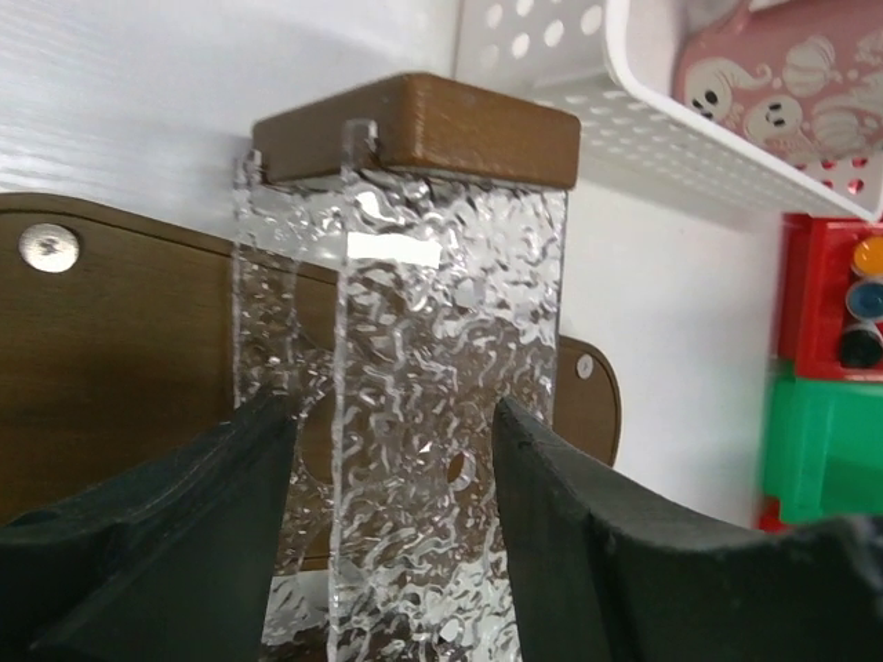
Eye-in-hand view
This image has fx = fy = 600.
[INFO] gap fingertips the white basket near 573,54: 126 mm
